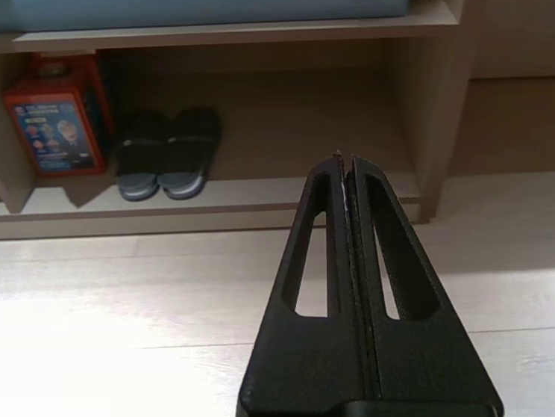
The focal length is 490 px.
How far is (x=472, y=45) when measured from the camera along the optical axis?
27.80 inches

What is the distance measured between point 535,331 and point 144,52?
1.08 metres

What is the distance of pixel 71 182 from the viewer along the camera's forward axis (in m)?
1.01

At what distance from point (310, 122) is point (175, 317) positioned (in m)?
0.53

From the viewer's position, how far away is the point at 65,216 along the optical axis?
0.96 metres

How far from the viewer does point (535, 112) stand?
1207 mm

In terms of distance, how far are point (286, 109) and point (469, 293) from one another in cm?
58.4

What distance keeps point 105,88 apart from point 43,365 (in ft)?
1.87

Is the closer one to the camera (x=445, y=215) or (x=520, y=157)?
(x=445, y=215)

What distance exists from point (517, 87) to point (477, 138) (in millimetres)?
272

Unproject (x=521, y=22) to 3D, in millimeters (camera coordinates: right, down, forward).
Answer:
(633, -480, 1207)

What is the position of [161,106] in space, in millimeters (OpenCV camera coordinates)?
(-280, -248, 1189)

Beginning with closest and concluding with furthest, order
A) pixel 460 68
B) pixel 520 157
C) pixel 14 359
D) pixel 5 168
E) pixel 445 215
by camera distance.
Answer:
1. pixel 460 68
2. pixel 14 359
3. pixel 5 168
4. pixel 445 215
5. pixel 520 157

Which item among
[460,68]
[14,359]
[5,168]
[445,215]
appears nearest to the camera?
[460,68]

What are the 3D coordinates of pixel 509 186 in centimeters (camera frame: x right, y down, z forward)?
(50.9, -4.9, 103.9)

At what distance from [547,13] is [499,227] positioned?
2.067 feet

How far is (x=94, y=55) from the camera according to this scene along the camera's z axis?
999 mm

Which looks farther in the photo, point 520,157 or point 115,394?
point 520,157

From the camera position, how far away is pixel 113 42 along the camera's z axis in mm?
699

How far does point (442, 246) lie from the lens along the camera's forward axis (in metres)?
0.94

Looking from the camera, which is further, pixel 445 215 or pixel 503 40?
pixel 503 40

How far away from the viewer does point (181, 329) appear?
2.793ft

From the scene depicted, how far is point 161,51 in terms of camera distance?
49.37 inches
